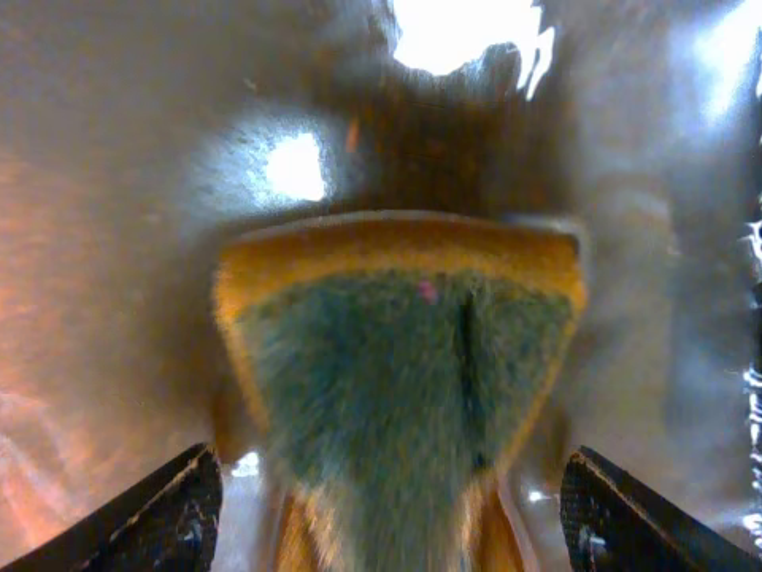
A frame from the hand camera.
Estimate the distance from the fingertips to the sponge. Answer: Distance from the fingertips to the sponge: 3.5 centimeters.
